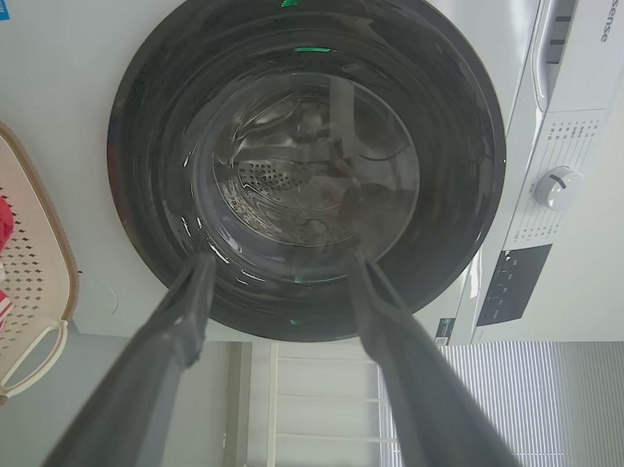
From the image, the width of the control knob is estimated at 5.6 centimeters.
